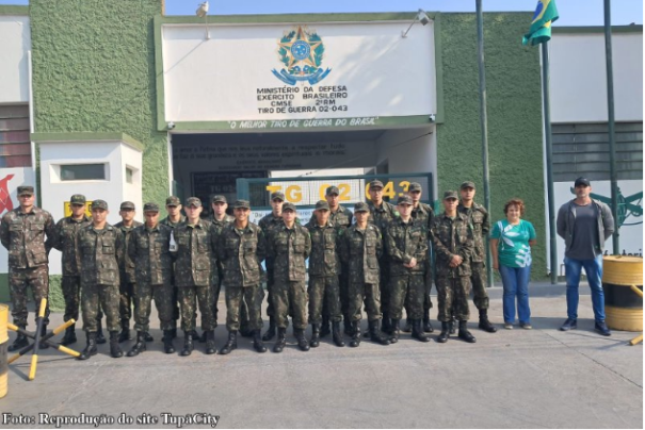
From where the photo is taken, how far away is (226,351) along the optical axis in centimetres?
562

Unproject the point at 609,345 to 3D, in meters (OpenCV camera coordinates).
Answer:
(3.18, 1.45, 5.64)

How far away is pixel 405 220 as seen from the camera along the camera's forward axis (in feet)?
19.5

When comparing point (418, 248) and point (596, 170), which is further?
point (596, 170)

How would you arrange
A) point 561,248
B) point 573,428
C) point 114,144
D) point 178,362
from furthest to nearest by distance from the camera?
point 561,248 > point 114,144 > point 178,362 > point 573,428

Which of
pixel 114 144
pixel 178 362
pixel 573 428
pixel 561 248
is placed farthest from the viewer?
pixel 561 248

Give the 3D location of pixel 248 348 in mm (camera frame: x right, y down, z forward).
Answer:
(-842, 1532, 5824)

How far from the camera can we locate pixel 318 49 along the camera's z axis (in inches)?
356

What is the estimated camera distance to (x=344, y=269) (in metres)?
6.07

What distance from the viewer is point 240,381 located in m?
4.78

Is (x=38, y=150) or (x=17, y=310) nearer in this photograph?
(x=17, y=310)

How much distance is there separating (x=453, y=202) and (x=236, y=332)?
2939 mm

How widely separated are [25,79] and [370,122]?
5997mm

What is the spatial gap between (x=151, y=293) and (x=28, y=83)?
529 cm

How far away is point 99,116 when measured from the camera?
345 inches

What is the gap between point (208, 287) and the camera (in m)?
5.71

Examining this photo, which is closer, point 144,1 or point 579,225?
point 579,225

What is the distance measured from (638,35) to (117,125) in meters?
9.57

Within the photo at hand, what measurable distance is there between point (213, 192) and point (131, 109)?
5149mm

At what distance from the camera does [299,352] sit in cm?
561

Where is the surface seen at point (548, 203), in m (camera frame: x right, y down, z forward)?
(4.02, -0.20, 9.05)

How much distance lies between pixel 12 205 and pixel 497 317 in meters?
7.87

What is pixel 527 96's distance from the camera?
9266 mm
